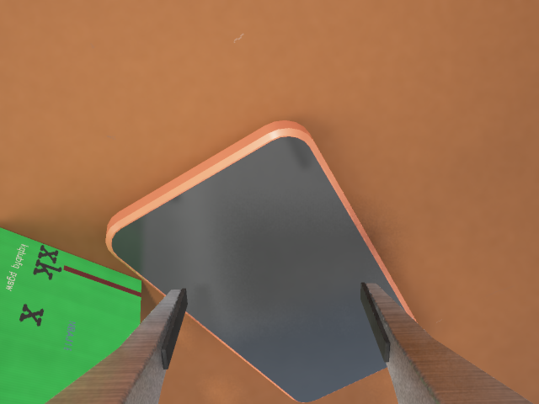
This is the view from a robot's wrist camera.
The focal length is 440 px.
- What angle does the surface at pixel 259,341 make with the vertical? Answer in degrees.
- About 90 degrees.
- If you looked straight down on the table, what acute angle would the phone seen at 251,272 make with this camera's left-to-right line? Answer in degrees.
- About 61 degrees.
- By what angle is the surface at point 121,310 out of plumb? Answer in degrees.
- About 0 degrees.
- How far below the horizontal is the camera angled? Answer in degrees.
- About 50 degrees.
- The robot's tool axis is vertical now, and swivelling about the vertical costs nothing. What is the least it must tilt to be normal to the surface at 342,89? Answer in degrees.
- About 0 degrees.
